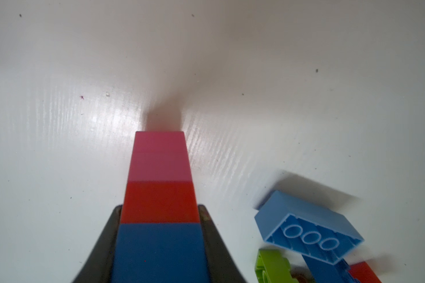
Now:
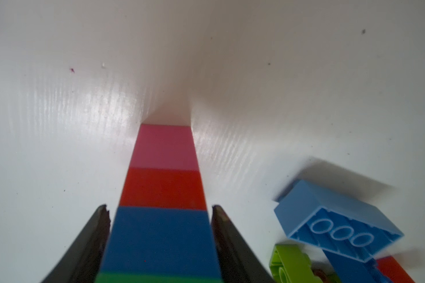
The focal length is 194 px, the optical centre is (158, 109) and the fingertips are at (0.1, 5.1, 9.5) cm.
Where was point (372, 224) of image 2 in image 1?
[335, 230]
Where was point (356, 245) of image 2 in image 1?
[325, 249]
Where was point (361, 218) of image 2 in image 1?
[326, 224]
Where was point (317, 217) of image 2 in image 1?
[288, 223]
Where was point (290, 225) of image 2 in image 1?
[266, 230]
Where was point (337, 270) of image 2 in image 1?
[312, 273]
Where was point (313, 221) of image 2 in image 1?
[285, 227]
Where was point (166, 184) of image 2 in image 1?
[163, 197]
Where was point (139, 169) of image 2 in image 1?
[137, 182]
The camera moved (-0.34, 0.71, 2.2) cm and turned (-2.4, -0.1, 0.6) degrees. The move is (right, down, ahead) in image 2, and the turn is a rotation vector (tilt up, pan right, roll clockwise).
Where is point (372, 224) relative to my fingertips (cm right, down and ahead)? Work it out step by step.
Match in image 1: (335, 230)
Lens distortion: small
Corrected for the turn = (335, 230) rotated by (2.4, 0.1, -0.6) degrees = (332, 217)
Disparity in x = 332 - 372 = -40 px
Pixels from centre = 332 - 158 = 174 px
Depth = (focal length * move right - pixels from centre * move ahead) / disparity = (194 * (-0.34) - 174 * 2.2) / (-40) = (-65.96 - 382.8) / (-40) = -448.76 / (-40) = 11.2 cm
Right of the camera ~ 12.4 cm
Down from the camera ~ 6.2 cm
From the fingertips = (right, down, depth) - fingertips = (12.4, 6.2, 11.2) - (0.1, 5.1, 9.5) = (12.3, 1.1, 1.7) cm
Is that point where the fingertips would close? no
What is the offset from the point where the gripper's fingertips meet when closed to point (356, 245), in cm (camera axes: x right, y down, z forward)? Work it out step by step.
Match in image 1: (325, 249)
Lens distortion: small
Corrected for the turn = (325, 249) rotated by (2.4, 0.1, -0.6) degrees = (322, 236)
Disparity in x = 322 - 356 = -34 px
Pixels from centre = 322 - 158 = 164 px
Depth = (focal length * move right - pixels from centre * move ahead) / disparity = (194 * (-0.34) - 164 * 2.2) / (-34) = (-65.96 - 360.8) / (-34) = -426.76 / (-34) = 12.6 cm
Right of the camera ~ 12.9 cm
Down from the camera ~ 8.3 cm
From the fingertips = (right, down, depth) - fingertips = (12.9, 8.3, 12.6) - (0.1, 5.1, 9.5) = (12.8, 3.2, 3.1) cm
Is that point where the fingertips would close? no
